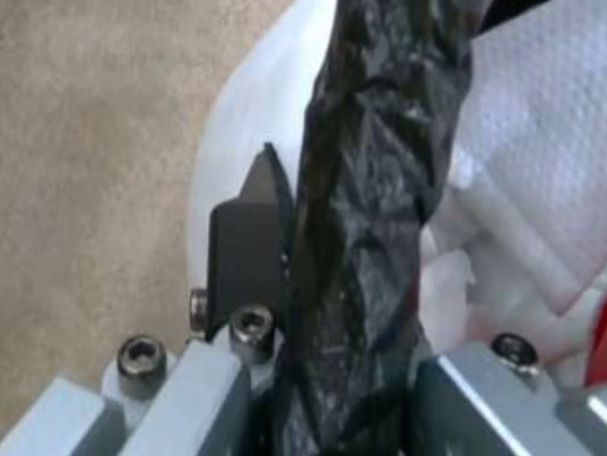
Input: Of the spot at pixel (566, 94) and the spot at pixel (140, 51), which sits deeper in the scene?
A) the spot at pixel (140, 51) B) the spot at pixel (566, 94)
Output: A) the spot at pixel (140, 51)
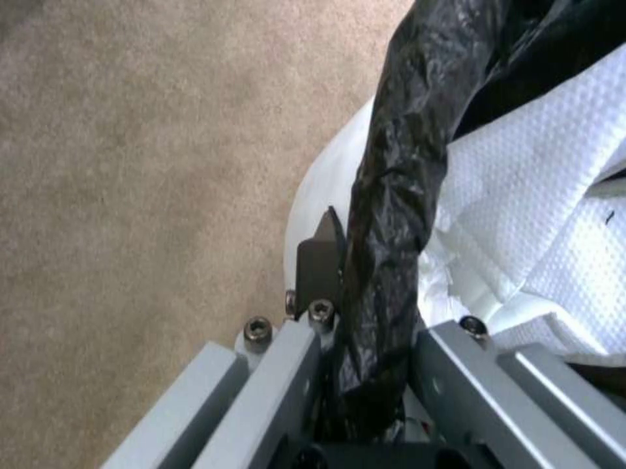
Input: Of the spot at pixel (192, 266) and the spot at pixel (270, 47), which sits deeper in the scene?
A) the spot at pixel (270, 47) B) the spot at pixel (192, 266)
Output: A) the spot at pixel (270, 47)
